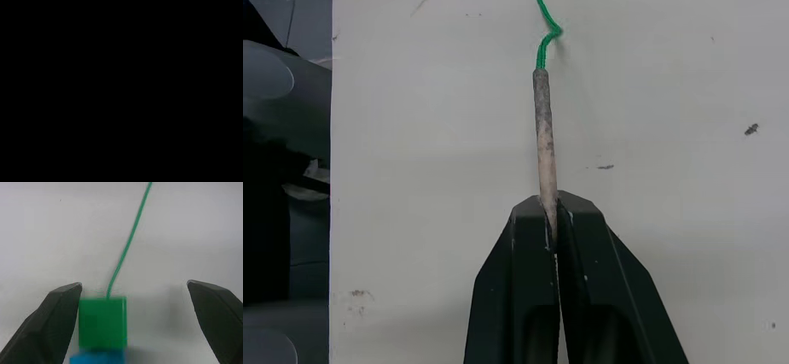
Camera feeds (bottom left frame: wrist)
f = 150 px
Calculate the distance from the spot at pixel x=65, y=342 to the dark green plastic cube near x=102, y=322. Approximately 2.2 cm
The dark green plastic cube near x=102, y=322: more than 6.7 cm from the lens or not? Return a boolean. True
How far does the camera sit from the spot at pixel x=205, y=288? Approximately 8.0 cm
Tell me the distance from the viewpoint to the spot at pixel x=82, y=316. Approximately 8.8 cm
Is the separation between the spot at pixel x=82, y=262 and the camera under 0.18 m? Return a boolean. True
